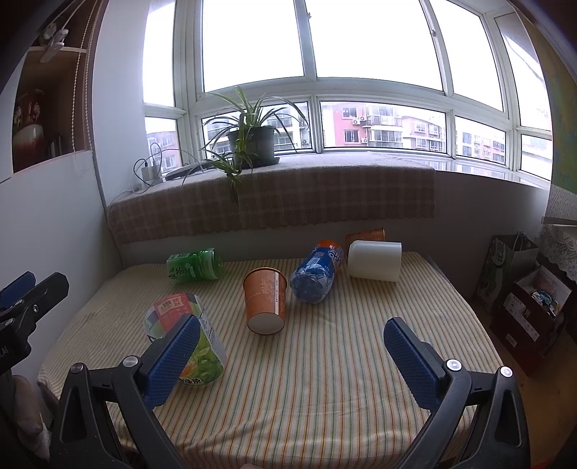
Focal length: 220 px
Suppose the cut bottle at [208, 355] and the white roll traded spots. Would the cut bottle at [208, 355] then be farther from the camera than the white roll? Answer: yes
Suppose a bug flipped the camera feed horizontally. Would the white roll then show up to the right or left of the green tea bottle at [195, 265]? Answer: left
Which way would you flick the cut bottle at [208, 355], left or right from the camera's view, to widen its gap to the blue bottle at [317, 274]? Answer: left
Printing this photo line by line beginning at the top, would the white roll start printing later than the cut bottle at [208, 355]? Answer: no
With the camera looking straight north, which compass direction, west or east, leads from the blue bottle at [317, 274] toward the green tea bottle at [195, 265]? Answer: west
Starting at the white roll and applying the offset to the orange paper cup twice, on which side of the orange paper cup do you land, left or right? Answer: left
